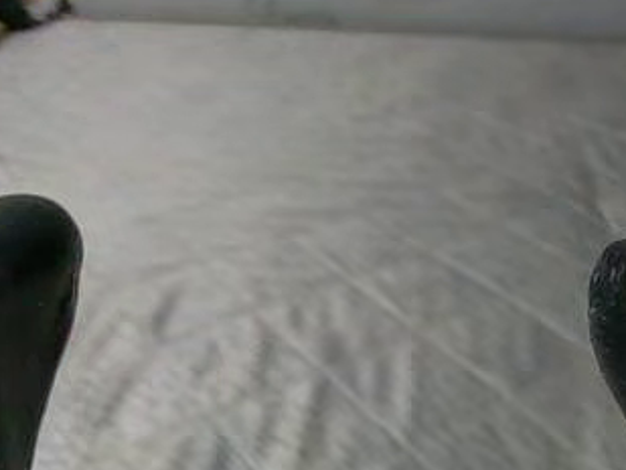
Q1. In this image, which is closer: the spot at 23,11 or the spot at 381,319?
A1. The spot at 381,319.

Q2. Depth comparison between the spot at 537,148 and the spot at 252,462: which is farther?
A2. The spot at 537,148.

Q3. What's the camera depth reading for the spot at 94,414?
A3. 0.606 meters.

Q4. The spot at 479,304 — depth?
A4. 0.722 meters.

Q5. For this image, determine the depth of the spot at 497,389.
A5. 0.632 meters.

